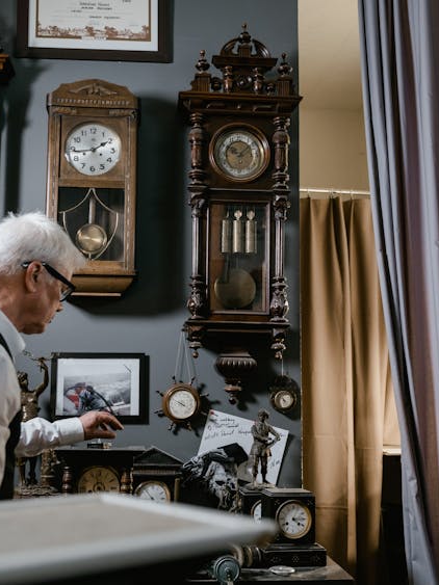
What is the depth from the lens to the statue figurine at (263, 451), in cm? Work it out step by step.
Opposite edges: (266, 411), (263, 484)
True size across the view ≈ 29.7 cm
Size in pixels = √((266 - 263)² + (484 - 411)²) = 73 px
Focal length ≈ 690 px
Depth = focal length × true size / size in pixels = 690 × 29.7 / 73 = 280.7 cm
